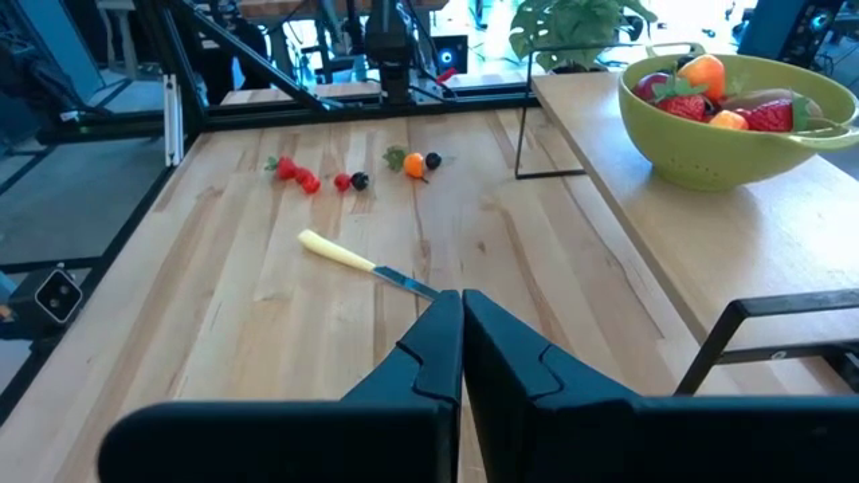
Relative to where the gripper currently aims, the bowl seen at (708,158) lies 17.8 cm to the right and 0.5 cm up.
To line the gripper up with the fruit seen at (702,71), it should move 19.4 cm to the right and 6.0 cm up.
To center on the knife seen at (324,247), the arm must translate left.
